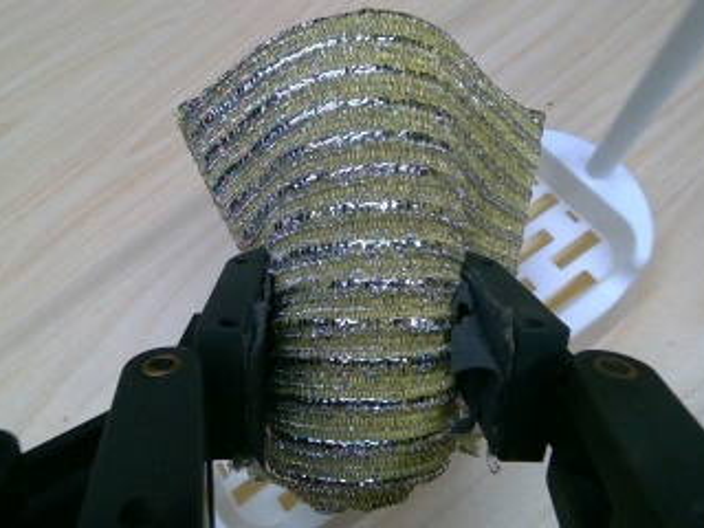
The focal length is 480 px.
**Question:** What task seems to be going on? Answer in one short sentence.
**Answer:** A gripper is holding a striped scouring pad above a white slotted holder.

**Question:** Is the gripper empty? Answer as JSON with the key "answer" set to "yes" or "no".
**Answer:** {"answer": "no"}

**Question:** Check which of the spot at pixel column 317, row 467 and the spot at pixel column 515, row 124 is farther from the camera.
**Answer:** the spot at pixel column 515, row 124

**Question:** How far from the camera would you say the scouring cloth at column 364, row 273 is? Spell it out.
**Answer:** nine centimetres

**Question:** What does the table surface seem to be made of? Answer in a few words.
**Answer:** Light-coloured wood

